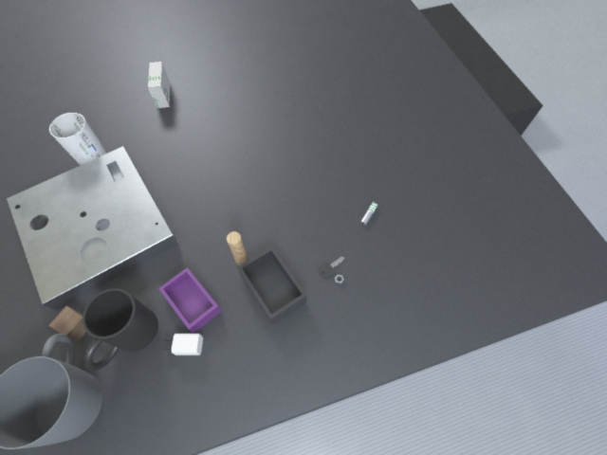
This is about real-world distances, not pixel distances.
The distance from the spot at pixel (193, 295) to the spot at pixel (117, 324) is 0.11 meters.
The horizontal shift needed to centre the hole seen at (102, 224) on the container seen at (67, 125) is 0.18 meters.
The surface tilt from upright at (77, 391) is 1°.
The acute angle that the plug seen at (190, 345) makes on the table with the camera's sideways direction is 0°.
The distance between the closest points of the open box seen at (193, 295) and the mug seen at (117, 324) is 0.03 meters.
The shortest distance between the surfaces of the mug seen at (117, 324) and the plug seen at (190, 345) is 0.02 meters.
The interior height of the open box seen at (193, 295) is 0.02 meters.
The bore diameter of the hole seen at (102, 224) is 0.02 meters.
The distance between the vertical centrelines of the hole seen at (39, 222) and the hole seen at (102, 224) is 0.10 meters.
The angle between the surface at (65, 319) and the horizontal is 0°.
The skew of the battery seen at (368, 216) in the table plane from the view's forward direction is 32°.
